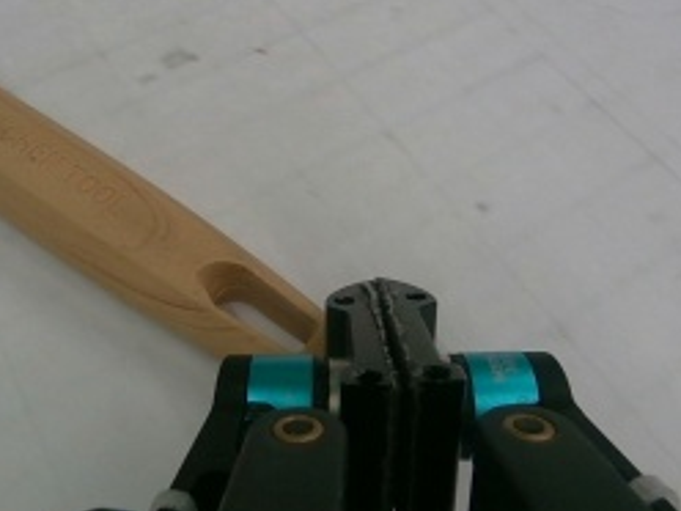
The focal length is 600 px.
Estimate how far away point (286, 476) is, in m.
0.06
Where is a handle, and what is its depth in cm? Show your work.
Location: (72, 196)
Endpoints: (48, 248), (108, 157)
Size in pixels = √((108 − 48)² + (248 − 157)²) = 109 px
Physical size ≈ 2.1 cm
Distance = focal length × physical size ÷ size in pixels = 600 × 2.1 ÷ 109 = 11.6 cm
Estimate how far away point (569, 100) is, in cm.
14.2
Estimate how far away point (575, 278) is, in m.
0.12
